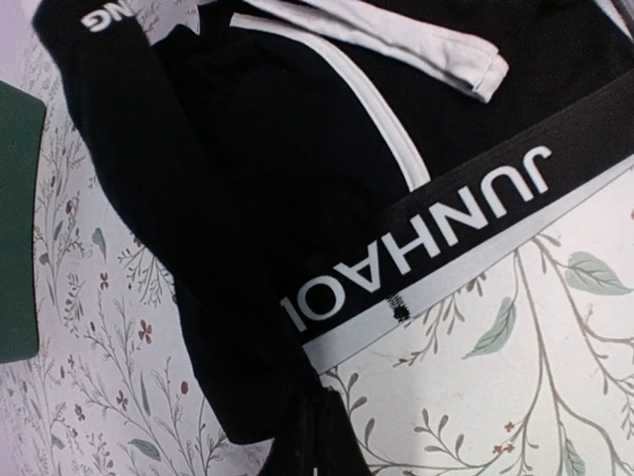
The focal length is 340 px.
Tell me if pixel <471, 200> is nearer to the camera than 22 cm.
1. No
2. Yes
2.
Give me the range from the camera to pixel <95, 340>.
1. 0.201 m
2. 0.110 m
1.
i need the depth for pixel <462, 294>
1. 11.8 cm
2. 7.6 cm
1.
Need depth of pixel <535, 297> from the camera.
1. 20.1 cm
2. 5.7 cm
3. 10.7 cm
3.
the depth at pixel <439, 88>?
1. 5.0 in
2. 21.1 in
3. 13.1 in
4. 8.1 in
1.
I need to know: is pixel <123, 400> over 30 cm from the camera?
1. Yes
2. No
2.
